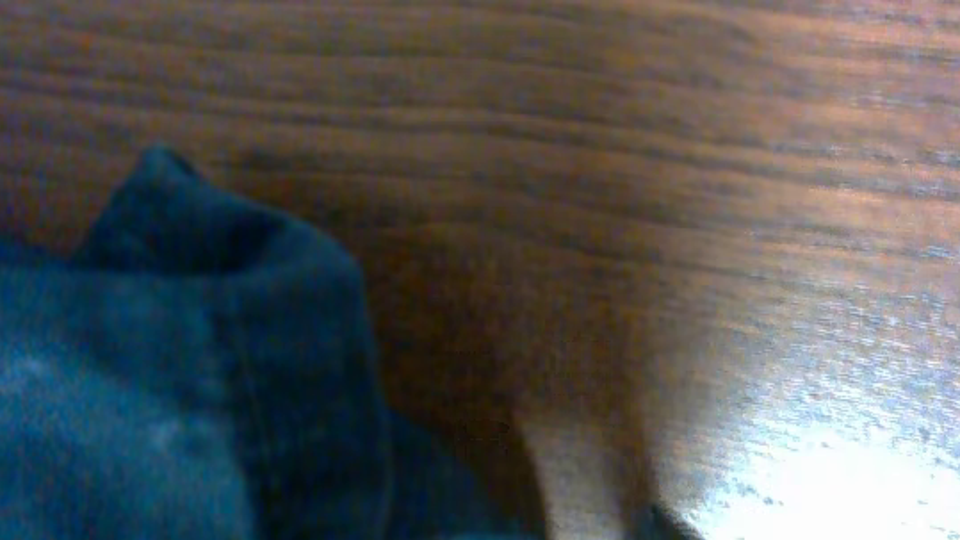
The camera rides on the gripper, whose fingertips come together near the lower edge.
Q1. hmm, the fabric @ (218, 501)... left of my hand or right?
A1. left

